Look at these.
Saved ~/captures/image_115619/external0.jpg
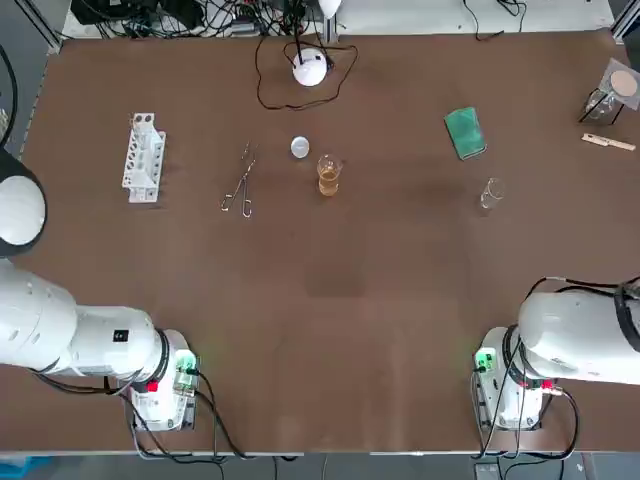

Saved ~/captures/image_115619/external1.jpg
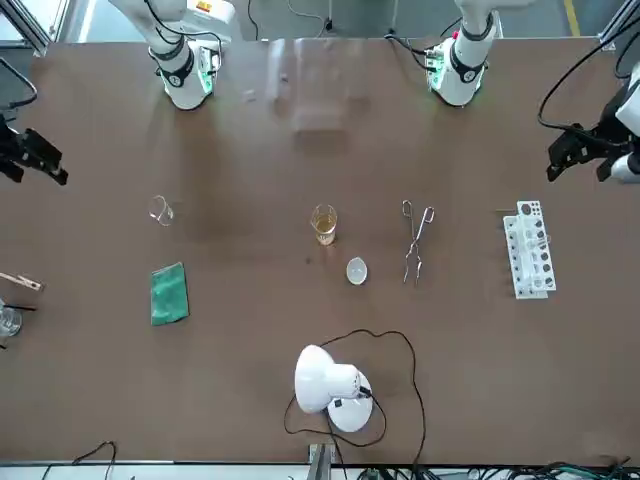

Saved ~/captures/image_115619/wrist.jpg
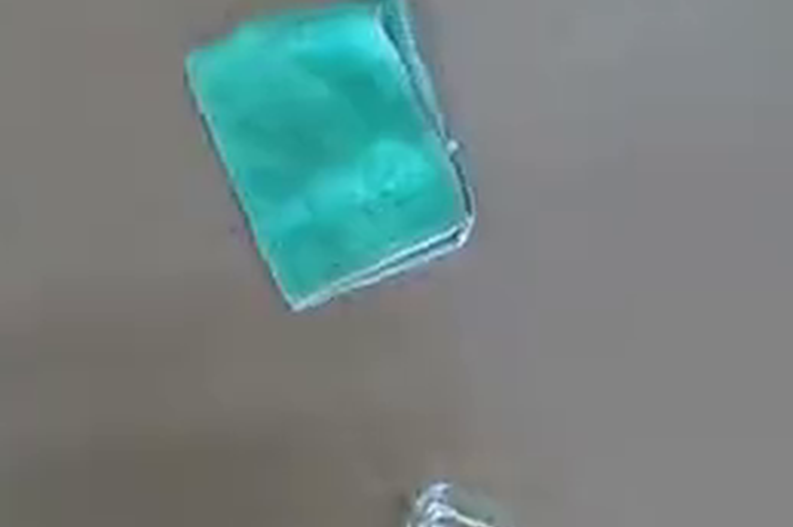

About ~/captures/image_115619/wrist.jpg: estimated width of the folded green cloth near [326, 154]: 4.6 inches
